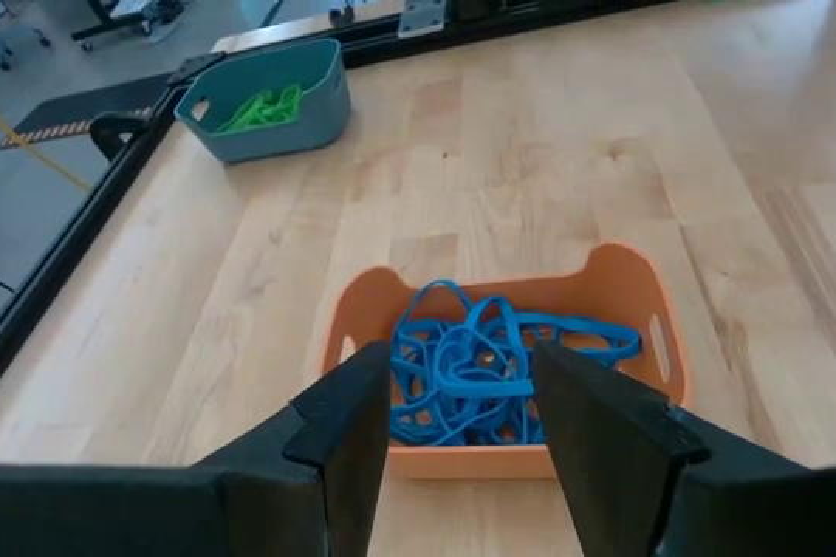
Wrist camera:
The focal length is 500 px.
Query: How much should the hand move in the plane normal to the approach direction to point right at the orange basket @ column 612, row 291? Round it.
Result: Shift 0.09 meters to the right and 0.03 meters down.
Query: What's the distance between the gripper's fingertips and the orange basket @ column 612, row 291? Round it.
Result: 0.16 meters from the fingertips.
